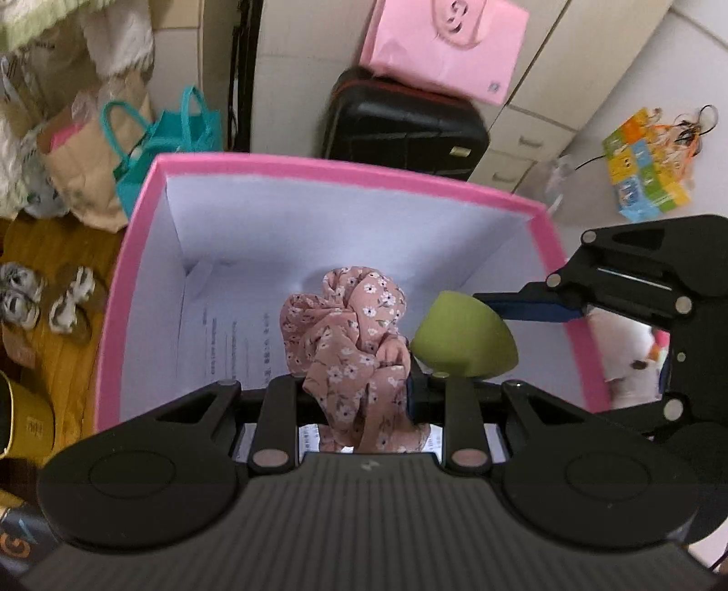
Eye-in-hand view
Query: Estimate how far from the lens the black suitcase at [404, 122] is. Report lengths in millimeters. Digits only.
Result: 630
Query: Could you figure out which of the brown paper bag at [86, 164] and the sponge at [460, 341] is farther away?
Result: brown paper bag
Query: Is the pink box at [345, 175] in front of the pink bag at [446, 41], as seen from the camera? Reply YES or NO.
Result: YES
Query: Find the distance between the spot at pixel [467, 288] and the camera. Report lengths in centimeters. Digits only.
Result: 24.3
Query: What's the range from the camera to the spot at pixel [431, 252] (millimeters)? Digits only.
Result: 203
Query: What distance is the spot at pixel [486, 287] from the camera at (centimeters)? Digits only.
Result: 22.2
